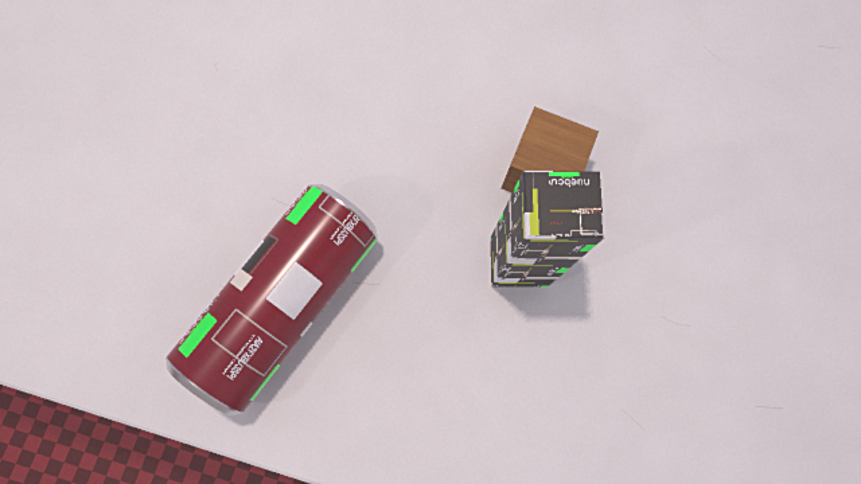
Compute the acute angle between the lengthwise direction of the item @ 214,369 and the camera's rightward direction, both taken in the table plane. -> 54 degrees
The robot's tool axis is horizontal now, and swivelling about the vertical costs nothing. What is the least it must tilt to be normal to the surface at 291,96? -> 90 degrees
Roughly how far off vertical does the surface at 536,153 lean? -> 90 degrees
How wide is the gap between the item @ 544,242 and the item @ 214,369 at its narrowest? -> 7.1 centimetres
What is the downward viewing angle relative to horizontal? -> 76 degrees
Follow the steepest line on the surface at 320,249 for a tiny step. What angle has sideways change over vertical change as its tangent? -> 69 degrees
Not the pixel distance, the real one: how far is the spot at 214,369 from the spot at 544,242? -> 18.5 centimetres
